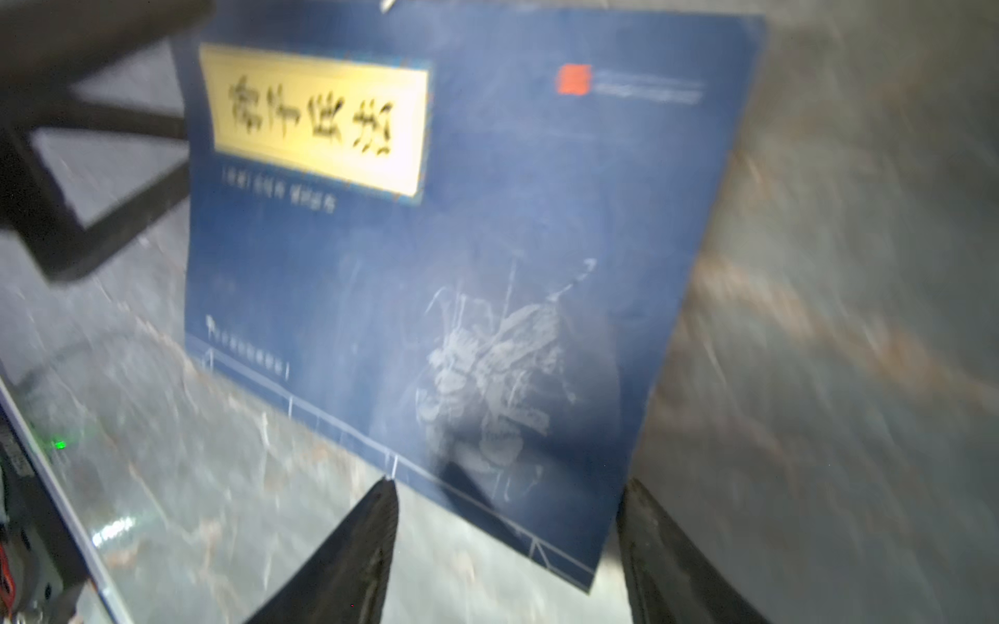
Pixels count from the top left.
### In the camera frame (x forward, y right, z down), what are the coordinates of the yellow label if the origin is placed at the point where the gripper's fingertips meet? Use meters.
(0.012, -0.052, -0.103)

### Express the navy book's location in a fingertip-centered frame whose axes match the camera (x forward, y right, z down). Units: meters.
(0.001, -0.012, -0.084)

